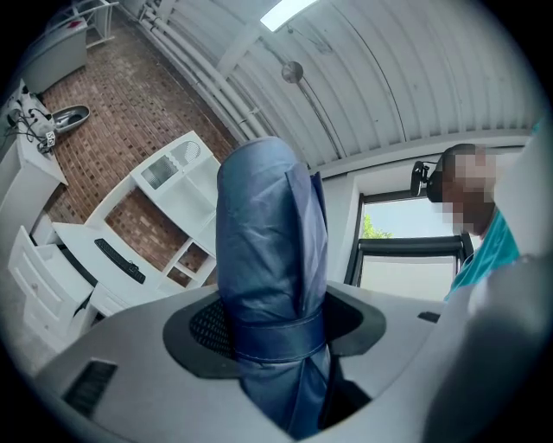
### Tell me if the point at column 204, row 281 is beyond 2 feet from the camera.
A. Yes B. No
A

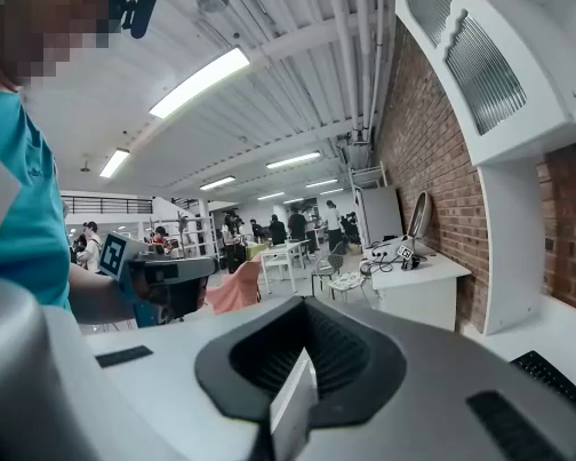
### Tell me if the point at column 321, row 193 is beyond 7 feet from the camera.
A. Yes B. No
A

